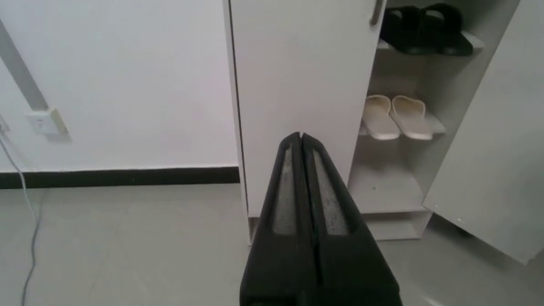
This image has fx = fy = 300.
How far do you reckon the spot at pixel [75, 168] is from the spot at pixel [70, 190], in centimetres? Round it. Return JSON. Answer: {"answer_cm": 9}
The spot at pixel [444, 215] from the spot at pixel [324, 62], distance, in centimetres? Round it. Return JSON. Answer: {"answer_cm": 48}
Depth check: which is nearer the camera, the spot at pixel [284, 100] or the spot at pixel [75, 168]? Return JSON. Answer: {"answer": "spot at pixel [284, 100]"}
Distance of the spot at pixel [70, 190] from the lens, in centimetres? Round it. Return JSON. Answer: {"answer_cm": 94}
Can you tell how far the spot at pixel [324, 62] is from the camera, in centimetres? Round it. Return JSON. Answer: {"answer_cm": 47}
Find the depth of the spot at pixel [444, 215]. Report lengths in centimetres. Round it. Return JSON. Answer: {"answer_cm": 68}
